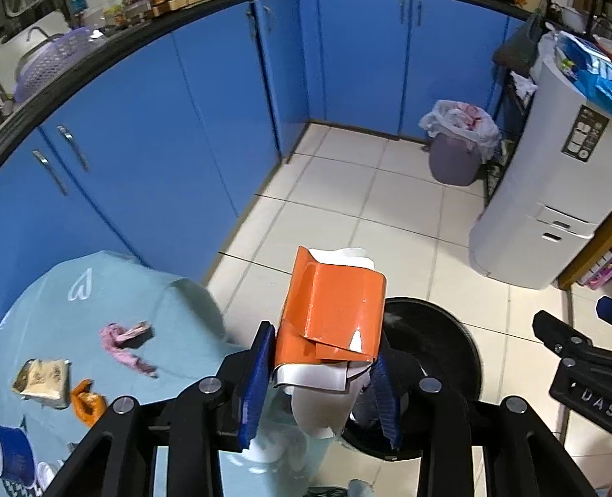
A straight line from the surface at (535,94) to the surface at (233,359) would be 822 mm long.
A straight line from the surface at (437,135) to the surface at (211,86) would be 848 mm long.
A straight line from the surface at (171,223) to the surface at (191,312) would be 558 mm long.
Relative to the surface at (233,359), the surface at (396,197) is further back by 1042 mm.
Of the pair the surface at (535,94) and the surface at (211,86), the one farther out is the surface at (211,86).
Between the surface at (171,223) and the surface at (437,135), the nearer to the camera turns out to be the surface at (171,223).
